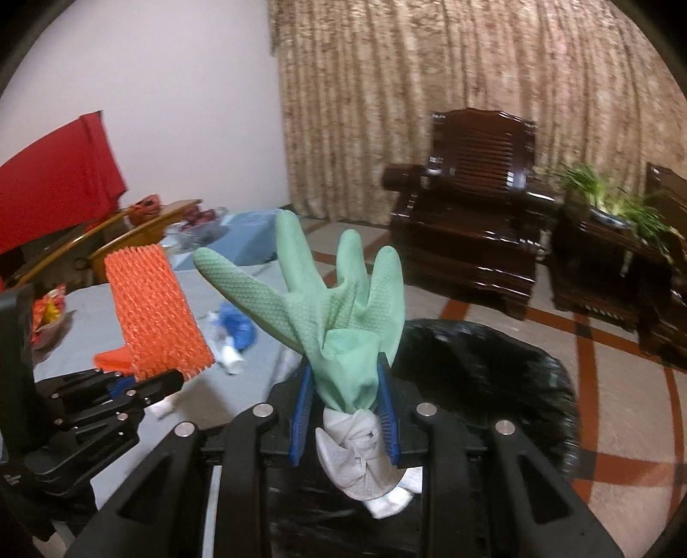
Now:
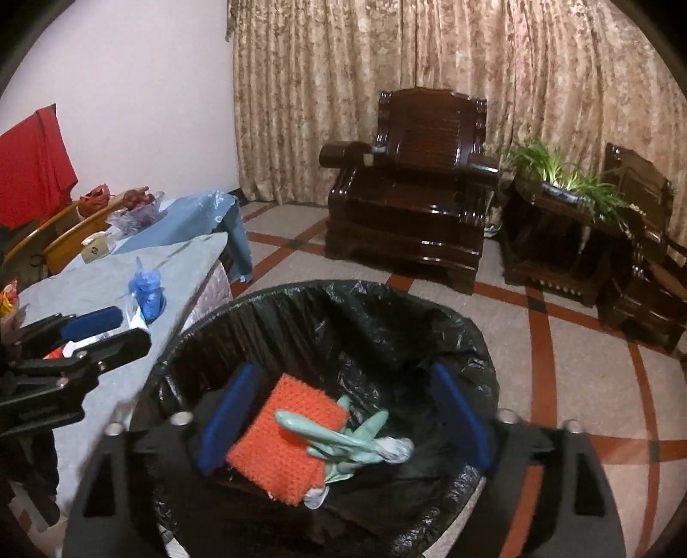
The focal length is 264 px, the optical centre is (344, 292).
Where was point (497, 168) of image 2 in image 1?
[551, 196]
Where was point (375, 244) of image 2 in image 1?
[434, 268]
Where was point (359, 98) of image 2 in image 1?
[410, 118]
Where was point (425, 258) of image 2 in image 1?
[482, 284]
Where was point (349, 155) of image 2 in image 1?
[410, 179]
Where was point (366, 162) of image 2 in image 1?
[422, 185]
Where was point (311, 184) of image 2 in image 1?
[364, 203]
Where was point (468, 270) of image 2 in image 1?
[522, 296]
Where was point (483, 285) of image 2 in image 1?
[535, 311]
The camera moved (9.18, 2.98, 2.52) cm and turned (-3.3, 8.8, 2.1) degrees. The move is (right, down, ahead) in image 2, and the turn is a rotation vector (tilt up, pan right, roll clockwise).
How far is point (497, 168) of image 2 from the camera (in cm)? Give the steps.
In image 1: (551, 196)
Lens distortion: too large to triangulate
Depth ≈ 82.2 cm
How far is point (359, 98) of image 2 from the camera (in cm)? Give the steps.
In image 1: (410, 118)
Lens distortion: too large to triangulate
Depth ≈ 158.6 cm
